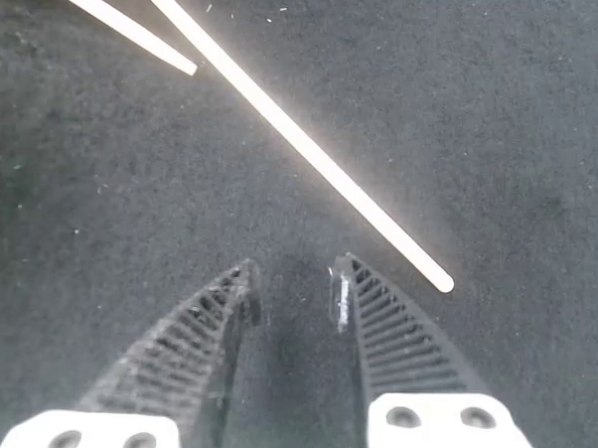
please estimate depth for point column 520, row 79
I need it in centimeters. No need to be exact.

18cm.

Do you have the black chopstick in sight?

No.

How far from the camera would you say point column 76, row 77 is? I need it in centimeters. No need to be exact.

15cm.

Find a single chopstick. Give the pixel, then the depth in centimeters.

column 304, row 144, 16cm

